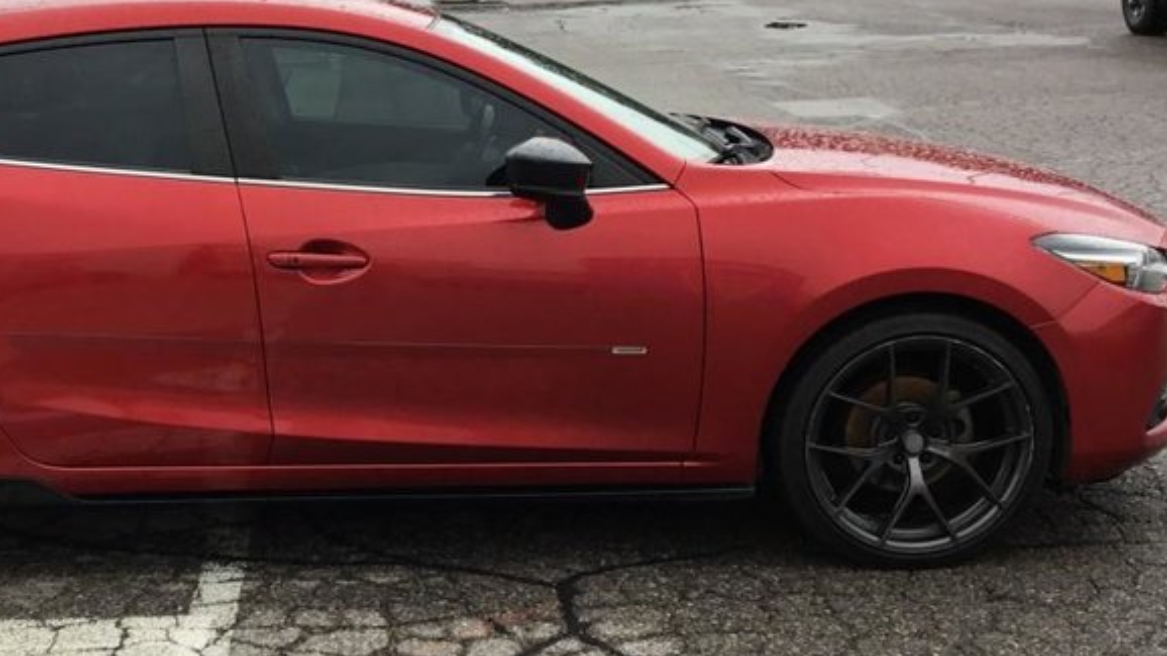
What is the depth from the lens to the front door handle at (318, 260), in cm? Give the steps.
Edge pixels: (267, 260), (370, 260)
True span across the line of sight ≈ 26.3 cm
Span in the image = 370 - 267 = 103 px
Focal length ≈ 1800 px
Depth = focal length * true span / span in the image = 1800 * 26.3 / 103 = 459.6 cm
